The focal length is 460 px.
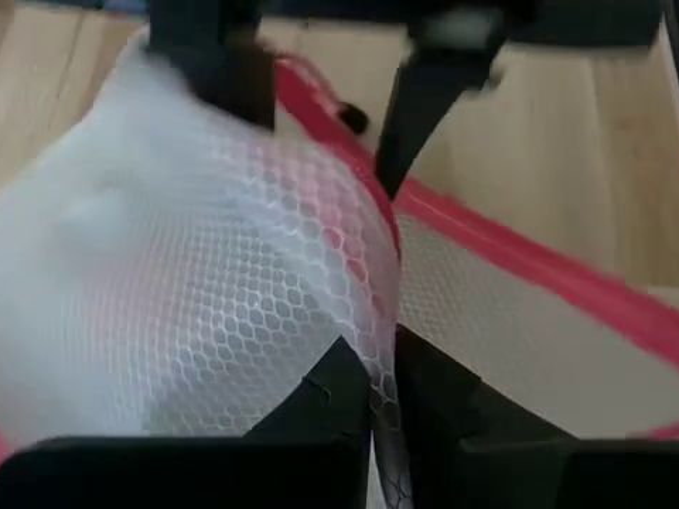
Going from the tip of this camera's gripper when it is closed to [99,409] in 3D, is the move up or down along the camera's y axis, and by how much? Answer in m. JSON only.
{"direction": "down", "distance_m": 0.043}

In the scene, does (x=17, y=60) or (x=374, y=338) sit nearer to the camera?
(x=374, y=338)

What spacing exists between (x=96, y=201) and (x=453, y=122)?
19.2 cm

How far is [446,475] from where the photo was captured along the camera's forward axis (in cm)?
6.1

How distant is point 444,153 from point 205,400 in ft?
0.594

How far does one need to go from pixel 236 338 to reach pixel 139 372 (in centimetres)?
4.9

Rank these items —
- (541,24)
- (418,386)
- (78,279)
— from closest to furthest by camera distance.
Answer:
1. (418,386)
2. (541,24)
3. (78,279)

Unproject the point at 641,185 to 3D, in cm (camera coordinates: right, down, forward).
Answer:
(16.9, -3.8, 25.7)

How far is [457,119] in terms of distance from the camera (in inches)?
10.47

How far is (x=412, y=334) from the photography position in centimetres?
9.5

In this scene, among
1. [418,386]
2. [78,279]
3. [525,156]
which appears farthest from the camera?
[525,156]

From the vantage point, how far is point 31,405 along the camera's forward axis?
0.198 meters

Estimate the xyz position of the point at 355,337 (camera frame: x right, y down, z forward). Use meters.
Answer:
(0.003, 0.016, 0.088)

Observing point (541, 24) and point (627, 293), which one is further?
point (627, 293)

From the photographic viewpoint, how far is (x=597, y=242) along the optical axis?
244 millimetres

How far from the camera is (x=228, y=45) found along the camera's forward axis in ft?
0.477

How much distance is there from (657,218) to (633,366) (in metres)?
0.087

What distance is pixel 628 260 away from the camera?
241mm

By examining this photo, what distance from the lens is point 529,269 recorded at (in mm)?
236

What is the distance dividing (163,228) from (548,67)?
0.247 m

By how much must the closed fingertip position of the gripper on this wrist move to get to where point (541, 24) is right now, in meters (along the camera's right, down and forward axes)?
(0.046, -0.082, 0.015)

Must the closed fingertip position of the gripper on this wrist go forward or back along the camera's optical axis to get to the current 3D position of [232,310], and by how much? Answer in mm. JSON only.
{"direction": "forward", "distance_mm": 44}

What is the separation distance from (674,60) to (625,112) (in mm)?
57

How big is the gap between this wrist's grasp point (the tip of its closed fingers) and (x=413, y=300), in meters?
0.122

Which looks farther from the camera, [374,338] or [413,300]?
[413,300]

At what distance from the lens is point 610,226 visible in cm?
24.8

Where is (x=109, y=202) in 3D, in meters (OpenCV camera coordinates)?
(-0.100, -0.022, 0.197)
